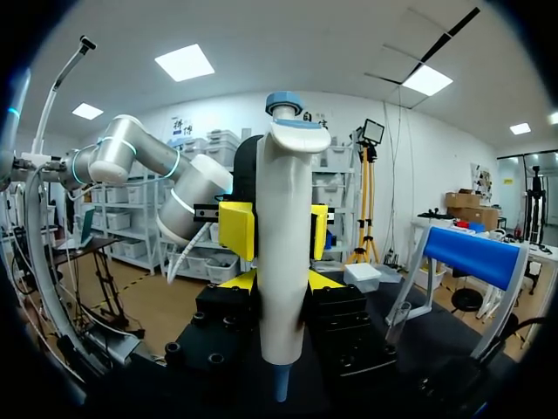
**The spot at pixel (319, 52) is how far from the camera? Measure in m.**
I'd estimate 1.45 m.

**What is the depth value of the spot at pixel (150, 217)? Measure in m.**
Roughly 2.19 m.

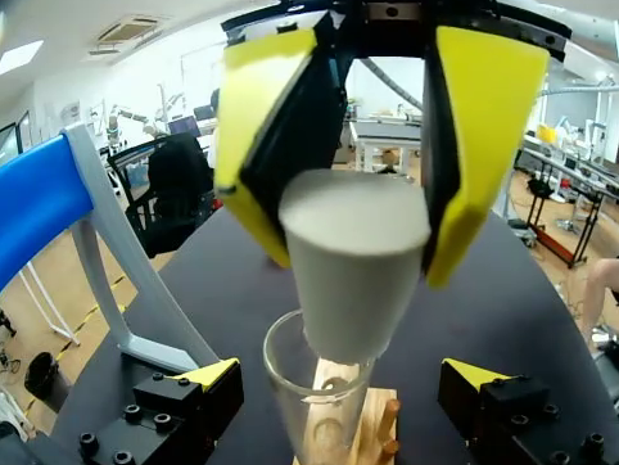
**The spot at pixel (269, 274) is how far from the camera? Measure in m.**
I'd estimate 0.41 m.

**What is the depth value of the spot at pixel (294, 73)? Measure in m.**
Roughly 0.07 m.

